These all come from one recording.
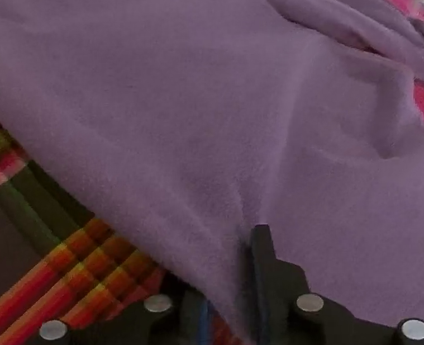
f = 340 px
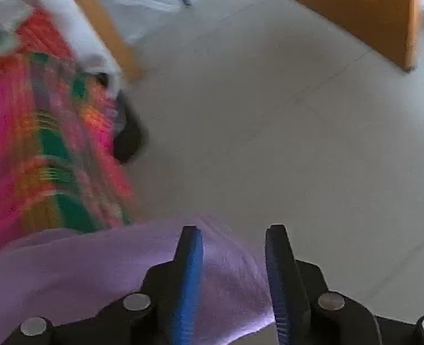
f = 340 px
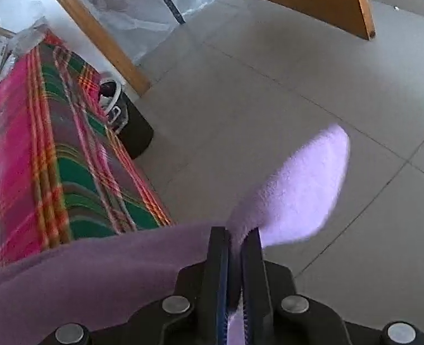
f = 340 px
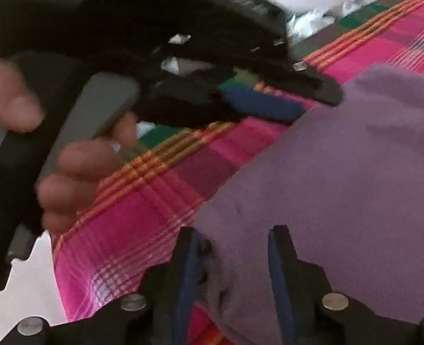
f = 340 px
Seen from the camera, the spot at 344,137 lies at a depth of 19.2 centimetres.
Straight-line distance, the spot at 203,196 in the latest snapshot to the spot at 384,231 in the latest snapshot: 11.4 centimetres.
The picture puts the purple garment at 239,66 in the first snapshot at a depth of 19.0 centimetres.
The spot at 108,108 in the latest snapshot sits 13.5 centimetres from the camera.
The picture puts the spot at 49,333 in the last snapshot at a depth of 7.3 centimetres.
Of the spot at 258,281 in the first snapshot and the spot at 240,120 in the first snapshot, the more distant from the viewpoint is the spot at 240,120 in the first snapshot.
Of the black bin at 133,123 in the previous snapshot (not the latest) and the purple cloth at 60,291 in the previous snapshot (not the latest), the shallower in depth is the purple cloth.
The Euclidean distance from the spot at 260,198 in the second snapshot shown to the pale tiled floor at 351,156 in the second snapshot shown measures 28.5 centimetres.
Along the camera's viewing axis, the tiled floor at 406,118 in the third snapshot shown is 88.4 centimetres out.
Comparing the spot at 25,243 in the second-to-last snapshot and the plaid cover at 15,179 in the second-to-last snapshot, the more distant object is the plaid cover at 15,179 in the second-to-last snapshot.
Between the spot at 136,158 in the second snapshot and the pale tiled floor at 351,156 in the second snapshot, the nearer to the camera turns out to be the pale tiled floor at 351,156 in the second snapshot.
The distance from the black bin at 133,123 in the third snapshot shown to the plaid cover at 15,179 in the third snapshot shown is 105.1 centimetres.
